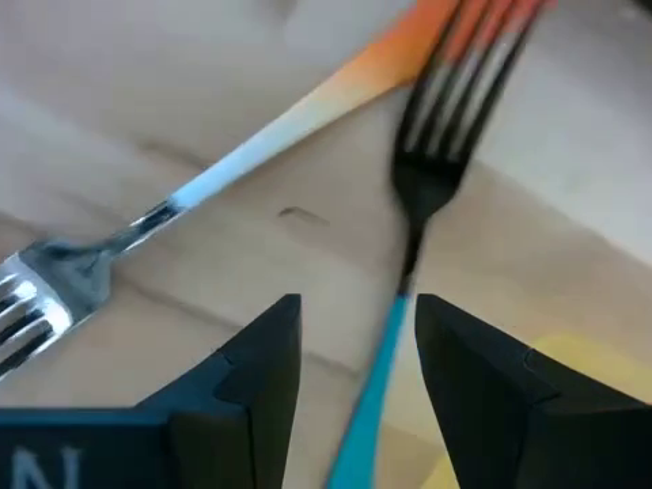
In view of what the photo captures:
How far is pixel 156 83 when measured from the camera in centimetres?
11.0

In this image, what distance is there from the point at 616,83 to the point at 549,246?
48 millimetres

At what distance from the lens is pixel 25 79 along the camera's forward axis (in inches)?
4.22

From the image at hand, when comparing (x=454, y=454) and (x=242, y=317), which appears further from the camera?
(x=242, y=317)

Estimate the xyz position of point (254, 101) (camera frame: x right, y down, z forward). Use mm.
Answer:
(-18, -37, 113)

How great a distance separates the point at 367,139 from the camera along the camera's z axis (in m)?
0.12

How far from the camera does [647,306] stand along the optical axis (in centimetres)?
14.3

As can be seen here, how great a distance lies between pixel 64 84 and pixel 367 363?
0.374 feet

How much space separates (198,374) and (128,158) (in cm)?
7.2

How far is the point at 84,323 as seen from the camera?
12.8 cm

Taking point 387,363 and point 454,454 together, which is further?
point 387,363

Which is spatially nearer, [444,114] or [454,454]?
[454,454]

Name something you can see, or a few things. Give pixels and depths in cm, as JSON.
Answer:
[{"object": "teal-handled fork", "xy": [431, 182], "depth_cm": 12.4}, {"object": "orange-handled fork", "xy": [235, 162], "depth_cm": 11.7}]

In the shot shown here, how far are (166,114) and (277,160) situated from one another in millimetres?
30

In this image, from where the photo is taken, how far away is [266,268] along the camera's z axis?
12.8 cm

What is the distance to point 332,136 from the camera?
118 mm

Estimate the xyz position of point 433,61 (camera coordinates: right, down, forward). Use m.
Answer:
(0.028, -0.047, 0.113)

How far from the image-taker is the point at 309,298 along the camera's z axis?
0.434 ft
